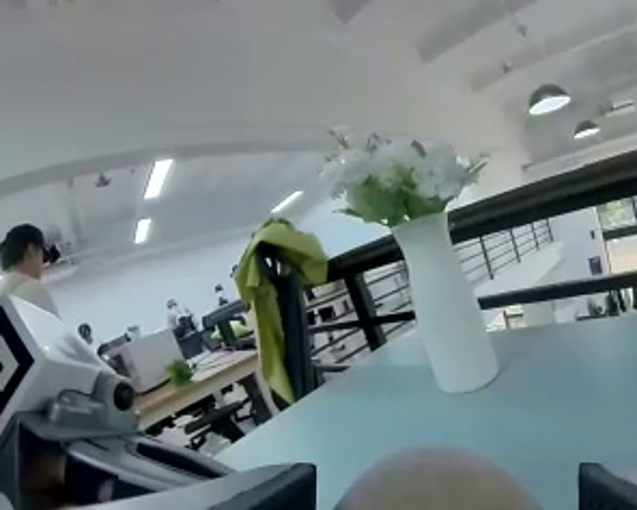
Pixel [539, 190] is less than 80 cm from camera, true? Yes
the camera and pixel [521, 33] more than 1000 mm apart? Yes
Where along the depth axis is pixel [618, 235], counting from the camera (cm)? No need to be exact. 420 cm
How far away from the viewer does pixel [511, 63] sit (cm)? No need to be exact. 372 cm
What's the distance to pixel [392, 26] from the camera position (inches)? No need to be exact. 133 in
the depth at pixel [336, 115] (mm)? 3338 mm
